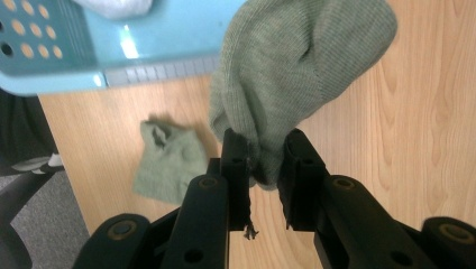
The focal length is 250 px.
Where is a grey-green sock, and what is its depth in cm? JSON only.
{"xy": [174, 156], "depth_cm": 23.3}
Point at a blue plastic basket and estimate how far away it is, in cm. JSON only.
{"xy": [72, 50], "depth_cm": 21.1}
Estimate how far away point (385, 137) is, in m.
0.275
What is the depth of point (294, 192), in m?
0.079
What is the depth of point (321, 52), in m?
0.073
